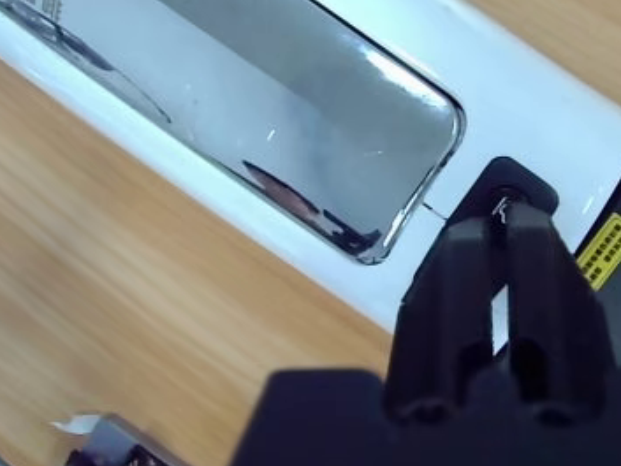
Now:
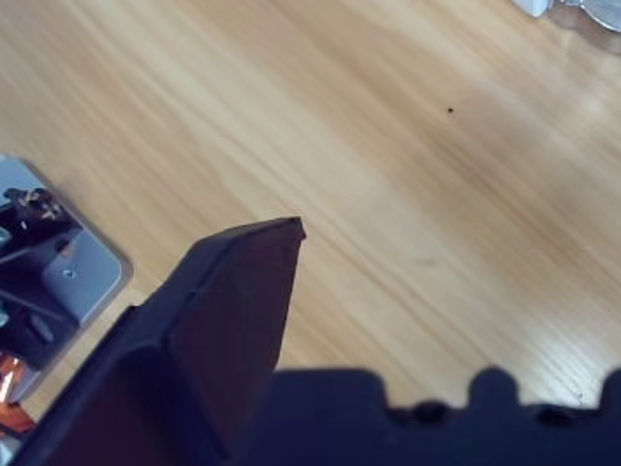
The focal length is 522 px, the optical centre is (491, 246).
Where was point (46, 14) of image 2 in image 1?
[92, 296]
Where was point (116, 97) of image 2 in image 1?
[170, 363]
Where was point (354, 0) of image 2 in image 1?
hidden
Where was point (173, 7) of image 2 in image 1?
[195, 286]
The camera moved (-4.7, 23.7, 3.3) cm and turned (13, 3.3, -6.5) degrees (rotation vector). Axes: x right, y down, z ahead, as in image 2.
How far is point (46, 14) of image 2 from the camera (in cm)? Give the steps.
Same point in image 1: (92, 296)
Lens distortion: too large to triangulate
Estimated depth ≈ 32.9 cm
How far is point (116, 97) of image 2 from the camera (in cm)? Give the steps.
Same point in image 1: (170, 363)
Lens distortion: small
With the camera's turn undone = (170, 363) rotated by (-13, -3.3, 6.5) degrees = (81, 459)
Shift in y = 459 − 97 = 362 px
Pixels from centre = 459 − 246 = 213 px
Depth = (focal length × move down − pixels from centre × move ahead) ÷ shift = (522 × 23.7 − 213 × 3.3) ÷ 362 = (12371.4 − 702.9) ÷ 362 = 11668.5 ÷ 362 = 32.2 cm
